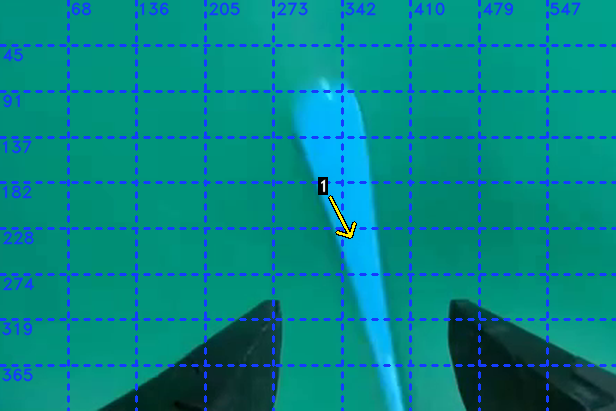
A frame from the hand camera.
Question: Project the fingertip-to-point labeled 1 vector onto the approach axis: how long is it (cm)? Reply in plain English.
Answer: That'd be 3.9 cm.

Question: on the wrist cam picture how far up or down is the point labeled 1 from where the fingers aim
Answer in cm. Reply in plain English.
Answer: Just 0.9 cm up.

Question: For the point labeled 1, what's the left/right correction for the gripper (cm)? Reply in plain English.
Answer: 0.5 cm left, approximately.

